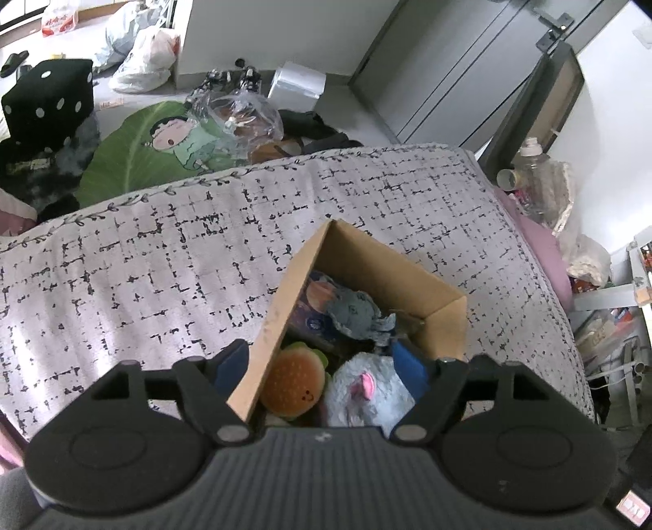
Question: Distance of the point at [156, 222] from the lens, in mm?
Answer: 275 millimetres

Question: Checking: how far is the point at [236, 299] from my camera right now, in mm?
Answer: 289 millimetres

Question: What is the distance between the camera and the point at [331, 325], in mm?
Answer: 280 millimetres

Question: Which is closer: the point at [151, 39], the point at [304, 397]?
Answer: the point at [304, 397]

Question: camera to the point at [421, 284] distance pls
[mm]
Answer: 280 millimetres

